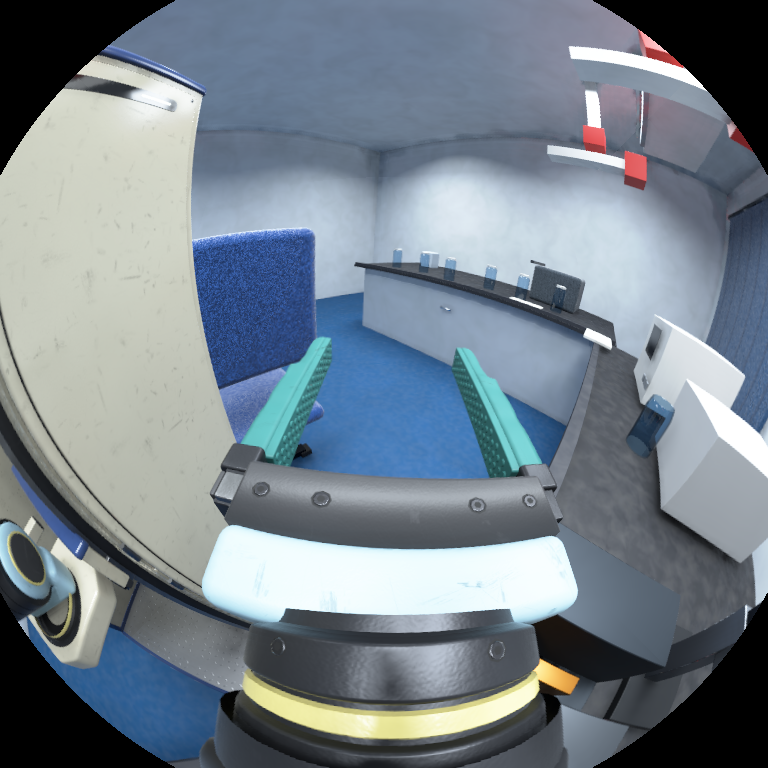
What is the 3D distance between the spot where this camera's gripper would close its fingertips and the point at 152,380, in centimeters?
24.4

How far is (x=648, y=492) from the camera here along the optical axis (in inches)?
14.65

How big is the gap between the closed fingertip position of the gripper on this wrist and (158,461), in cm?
27.1

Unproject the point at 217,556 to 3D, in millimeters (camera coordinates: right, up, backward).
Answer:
(-34, -35, -38)

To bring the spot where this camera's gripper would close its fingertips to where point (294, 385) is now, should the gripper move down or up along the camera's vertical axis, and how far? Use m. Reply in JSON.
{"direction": "down", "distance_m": 0.020}

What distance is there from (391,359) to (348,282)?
3.052m

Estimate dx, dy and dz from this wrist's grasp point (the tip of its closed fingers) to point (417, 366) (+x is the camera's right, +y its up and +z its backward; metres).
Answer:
(0.333, 0.158, -2.481)

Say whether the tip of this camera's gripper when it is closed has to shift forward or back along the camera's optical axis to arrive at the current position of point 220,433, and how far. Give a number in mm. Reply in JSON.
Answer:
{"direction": "forward", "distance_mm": 168}

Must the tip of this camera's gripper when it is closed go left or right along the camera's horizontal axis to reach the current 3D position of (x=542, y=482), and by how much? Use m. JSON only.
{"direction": "right", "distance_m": 0.046}

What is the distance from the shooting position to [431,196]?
366.3 cm

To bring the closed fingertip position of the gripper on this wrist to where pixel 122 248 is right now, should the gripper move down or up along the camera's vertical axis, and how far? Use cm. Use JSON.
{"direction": "up", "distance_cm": 9.8}

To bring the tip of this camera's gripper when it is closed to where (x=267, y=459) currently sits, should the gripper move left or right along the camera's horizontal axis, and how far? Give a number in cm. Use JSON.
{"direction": "left", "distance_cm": 4.4}

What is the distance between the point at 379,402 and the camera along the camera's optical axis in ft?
6.840

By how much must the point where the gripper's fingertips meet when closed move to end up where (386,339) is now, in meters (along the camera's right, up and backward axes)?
(0.025, 0.526, -3.031)

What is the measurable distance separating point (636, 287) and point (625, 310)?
34.7cm

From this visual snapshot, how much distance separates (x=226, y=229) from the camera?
2.982m

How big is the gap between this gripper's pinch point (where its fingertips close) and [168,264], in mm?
258

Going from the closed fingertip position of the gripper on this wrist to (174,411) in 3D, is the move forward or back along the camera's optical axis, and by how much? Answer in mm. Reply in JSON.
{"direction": "forward", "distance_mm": 66}

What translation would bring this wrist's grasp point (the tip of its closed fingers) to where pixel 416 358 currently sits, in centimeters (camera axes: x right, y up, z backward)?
(34.3, 25.4, -263.6)

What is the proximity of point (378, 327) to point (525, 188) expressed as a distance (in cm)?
294.1
